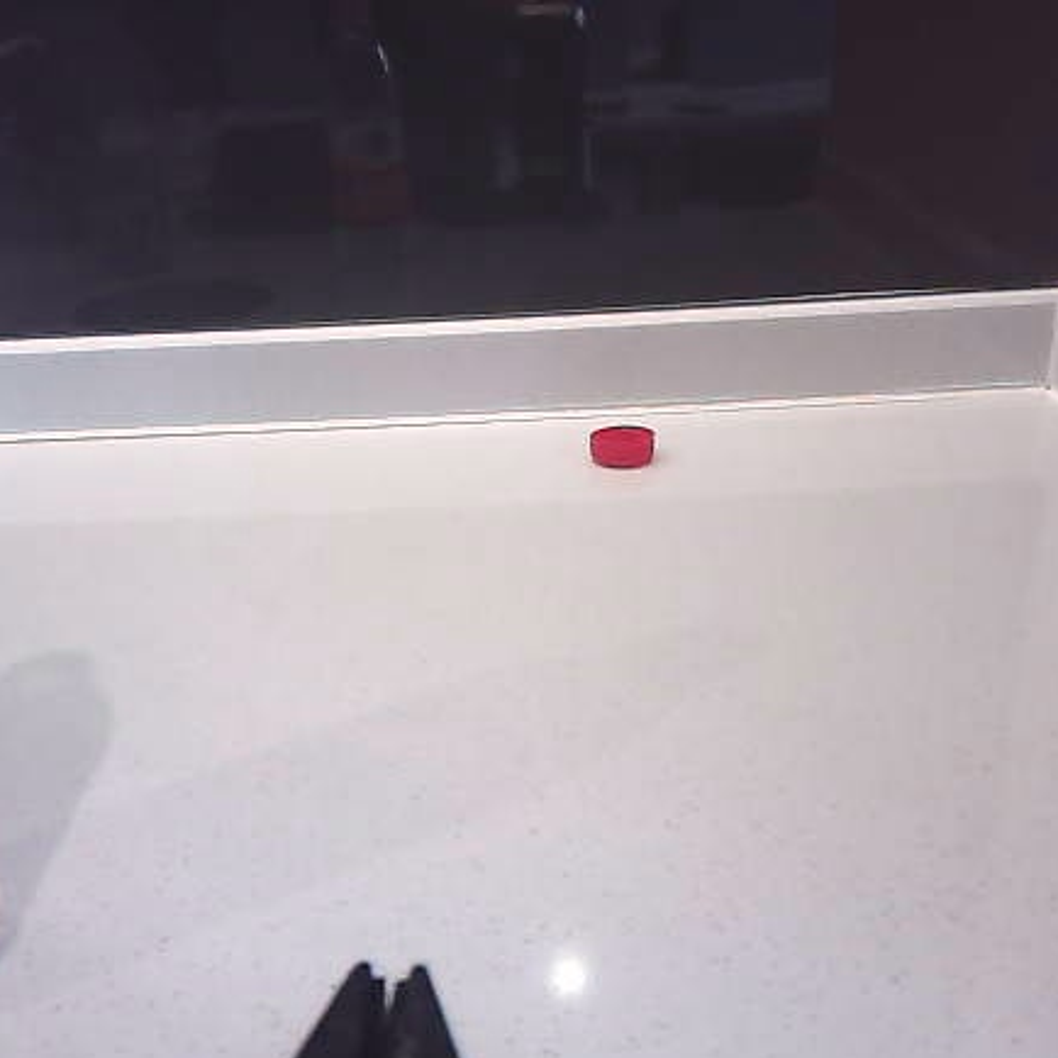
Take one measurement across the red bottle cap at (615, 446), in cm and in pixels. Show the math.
Real size: about 3.1 cm
Endpoints: (591, 446), (652, 446)
Size in the image = 652 - 591 = 61 px
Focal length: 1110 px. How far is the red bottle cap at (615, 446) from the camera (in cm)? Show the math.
Distance = focal length * real size / size in the image = 1110 * 3.1 / 61 = 56.4 cm
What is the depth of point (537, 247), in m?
0.625
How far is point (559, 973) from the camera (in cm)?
25.4
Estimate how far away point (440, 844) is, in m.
0.297
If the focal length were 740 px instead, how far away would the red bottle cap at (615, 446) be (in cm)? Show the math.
Distance = focal length * real size / size in the image = 740 * 3.1 / 61 = 37.6 cm
